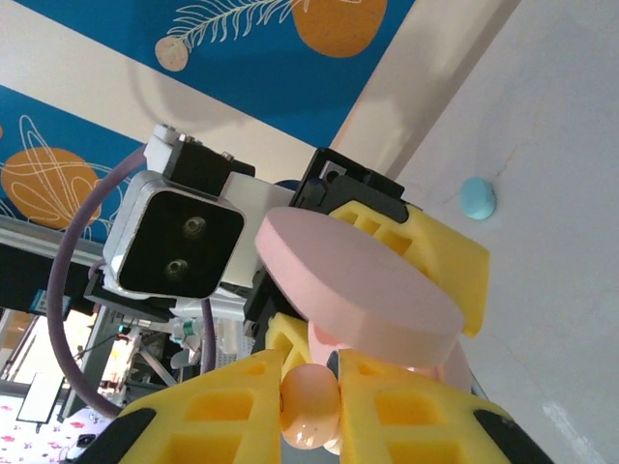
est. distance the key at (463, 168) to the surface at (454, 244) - Not in the image
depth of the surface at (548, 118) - 46.6 cm
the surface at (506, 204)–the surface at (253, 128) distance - 42.4 cm
